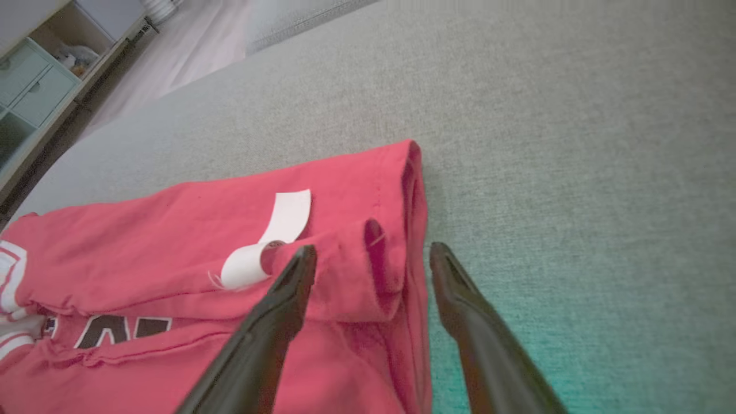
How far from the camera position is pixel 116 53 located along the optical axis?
7.354 feet

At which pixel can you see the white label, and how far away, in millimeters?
(275, 230), 144 millimeters

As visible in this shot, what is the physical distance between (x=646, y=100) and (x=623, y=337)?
0.11m

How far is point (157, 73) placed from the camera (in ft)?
5.65

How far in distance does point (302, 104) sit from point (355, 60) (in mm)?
54

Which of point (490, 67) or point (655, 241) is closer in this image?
point (655, 241)

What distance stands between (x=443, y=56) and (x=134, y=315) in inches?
9.87

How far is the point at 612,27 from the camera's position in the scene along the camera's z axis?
151mm

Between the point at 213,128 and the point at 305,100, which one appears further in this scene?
the point at 213,128

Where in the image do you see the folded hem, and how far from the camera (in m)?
(397, 230), 0.114 m

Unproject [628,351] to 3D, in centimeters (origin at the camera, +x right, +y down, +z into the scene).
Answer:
(8.6, 4.0, 9.0)

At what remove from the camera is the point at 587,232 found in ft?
0.35

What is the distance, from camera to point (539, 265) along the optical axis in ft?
0.36

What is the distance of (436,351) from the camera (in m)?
0.11

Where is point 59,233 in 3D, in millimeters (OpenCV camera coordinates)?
(-254, 3, 222)

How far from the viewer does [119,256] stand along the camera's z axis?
182 mm

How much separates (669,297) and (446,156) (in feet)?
0.33

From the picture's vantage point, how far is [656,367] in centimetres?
8.6
